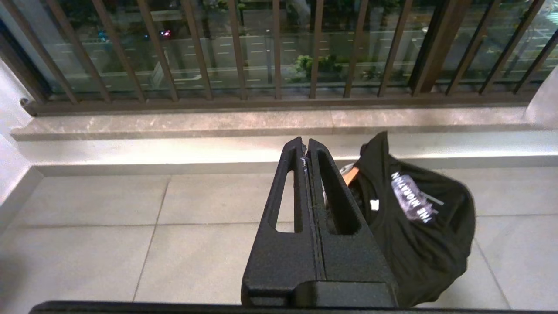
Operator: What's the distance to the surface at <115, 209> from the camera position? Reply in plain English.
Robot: The surface at <115, 209> is at a depth of 1.135 m.
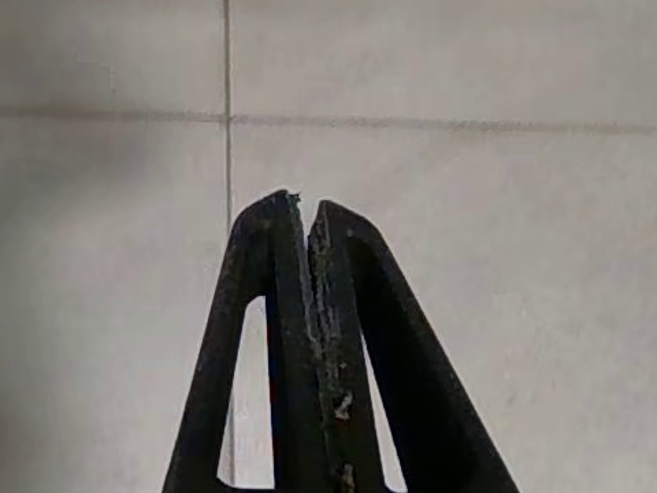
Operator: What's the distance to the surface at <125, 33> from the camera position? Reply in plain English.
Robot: The surface at <125, 33> is at a depth of 0.817 m.
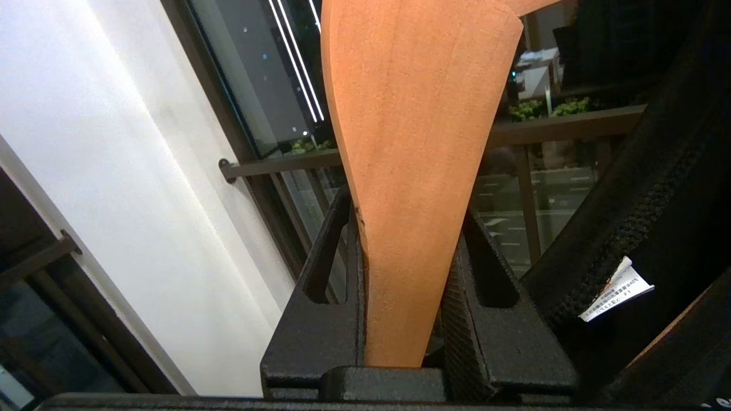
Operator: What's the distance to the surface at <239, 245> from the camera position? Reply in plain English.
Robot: The surface at <239, 245> is at a depth of 1.179 m.
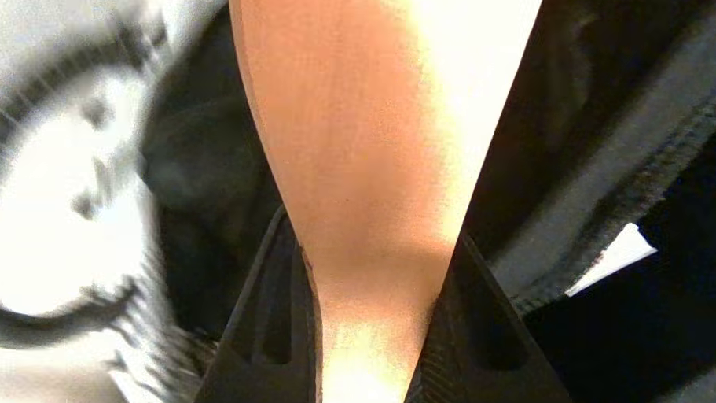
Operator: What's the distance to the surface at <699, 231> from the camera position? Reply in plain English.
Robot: The surface at <699, 231> is at a depth of 0.295 m.
